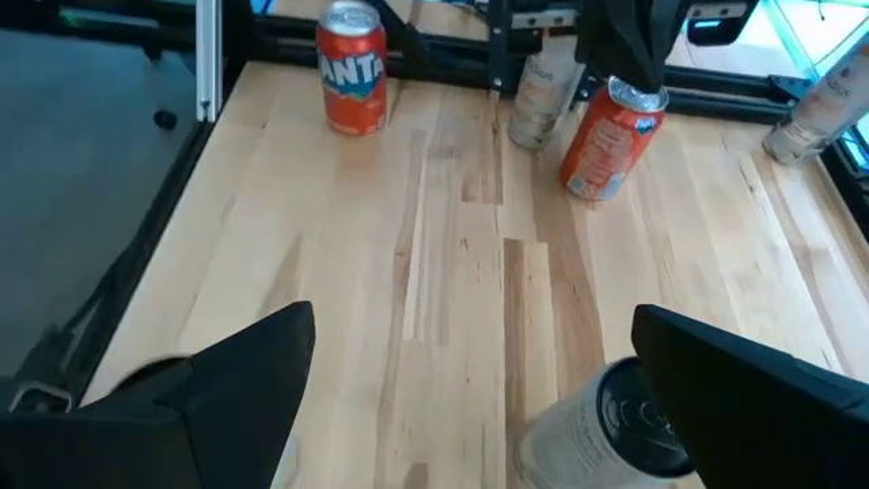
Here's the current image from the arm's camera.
In a left-right mirrored copy of the photo, which side of the tall can at <599, 443> is the red can at <350, 35> on, right or left? right
If you flipped this picture across its horizontal axis, on which side of the tall can at <599, 443> would the red can at <350, 35> be: left or right? left
